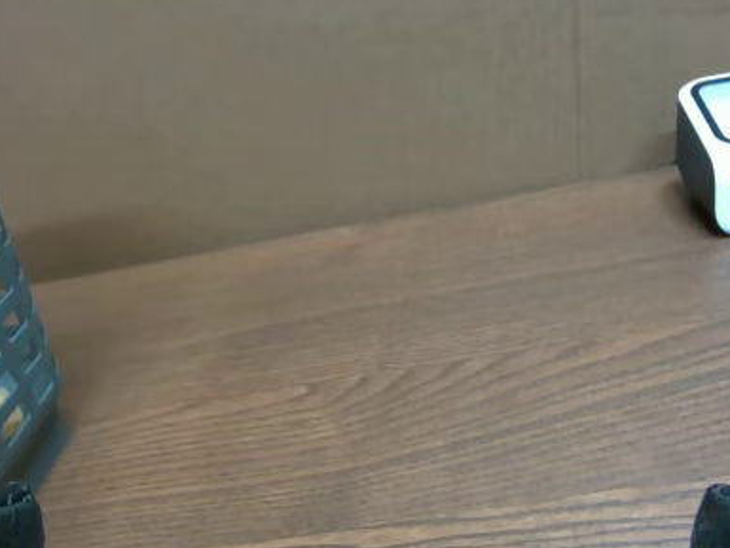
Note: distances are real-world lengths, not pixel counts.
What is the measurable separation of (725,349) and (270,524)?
27.6 cm

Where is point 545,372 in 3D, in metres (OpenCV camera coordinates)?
(0.109, 0.060, 0.372)

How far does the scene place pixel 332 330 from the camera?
1.515 ft

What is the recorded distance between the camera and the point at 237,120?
60.6 cm

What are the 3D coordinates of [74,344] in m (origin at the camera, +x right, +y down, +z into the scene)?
(-0.252, 0.061, 0.527)

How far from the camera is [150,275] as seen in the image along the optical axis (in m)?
0.62

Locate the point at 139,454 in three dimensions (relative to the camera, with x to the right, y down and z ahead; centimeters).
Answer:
(-14.1, 11.3, 37.8)

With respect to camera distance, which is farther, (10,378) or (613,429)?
(10,378)

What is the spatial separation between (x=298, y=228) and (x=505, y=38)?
0.27 meters

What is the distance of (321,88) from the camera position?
0.59 meters

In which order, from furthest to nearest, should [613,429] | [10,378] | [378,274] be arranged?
[378,274]
[10,378]
[613,429]

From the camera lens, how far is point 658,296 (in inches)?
16.37

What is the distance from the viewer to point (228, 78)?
589mm

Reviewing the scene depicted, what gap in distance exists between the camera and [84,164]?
633 mm

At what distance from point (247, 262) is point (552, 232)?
285mm

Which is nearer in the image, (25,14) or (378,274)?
(378,274)

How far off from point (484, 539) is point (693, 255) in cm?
28.9

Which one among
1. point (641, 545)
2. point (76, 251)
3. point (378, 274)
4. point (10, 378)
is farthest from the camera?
point (76, 251)

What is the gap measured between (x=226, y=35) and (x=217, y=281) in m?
0.23

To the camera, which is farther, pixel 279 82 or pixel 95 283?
pixel 95 283

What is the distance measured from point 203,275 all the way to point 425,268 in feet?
0.72

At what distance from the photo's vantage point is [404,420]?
359 millimetres

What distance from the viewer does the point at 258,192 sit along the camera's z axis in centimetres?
63.7
